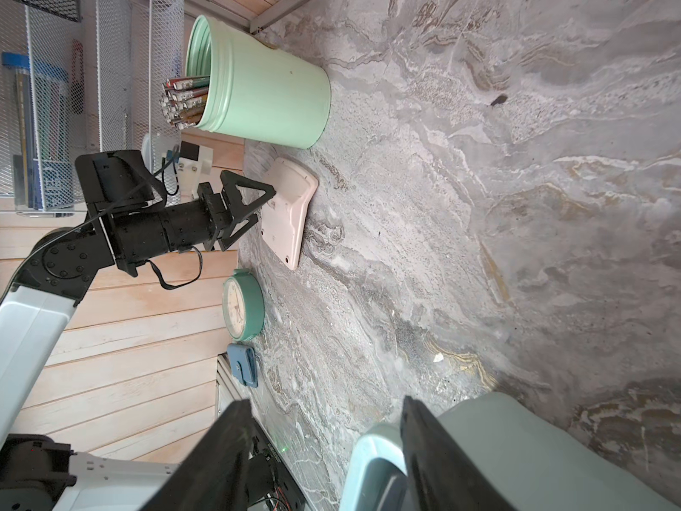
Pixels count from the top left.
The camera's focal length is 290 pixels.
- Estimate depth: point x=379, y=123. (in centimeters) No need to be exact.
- Its depth is about 33 cm.
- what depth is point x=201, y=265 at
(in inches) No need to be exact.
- Roughly 26 in from the viewpoint.
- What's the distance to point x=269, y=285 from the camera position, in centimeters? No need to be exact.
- It's about 54 cm away.
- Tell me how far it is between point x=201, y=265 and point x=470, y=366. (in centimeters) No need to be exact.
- ~59 cm
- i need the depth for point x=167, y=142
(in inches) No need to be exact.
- I'd say 18 in.
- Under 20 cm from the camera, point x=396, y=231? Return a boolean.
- false
